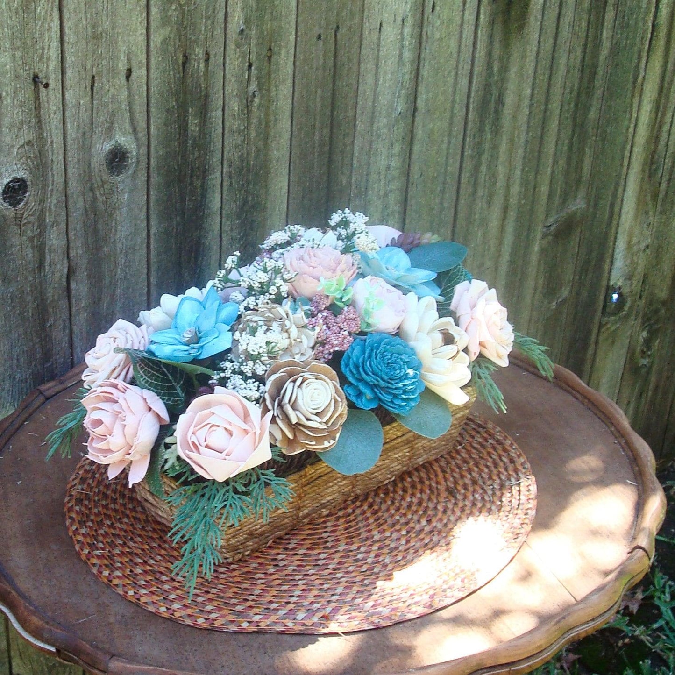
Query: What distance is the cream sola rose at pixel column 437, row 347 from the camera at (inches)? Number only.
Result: 35.5
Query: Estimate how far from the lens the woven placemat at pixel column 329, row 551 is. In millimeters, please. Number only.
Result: 888
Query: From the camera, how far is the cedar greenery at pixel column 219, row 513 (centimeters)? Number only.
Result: 82.4
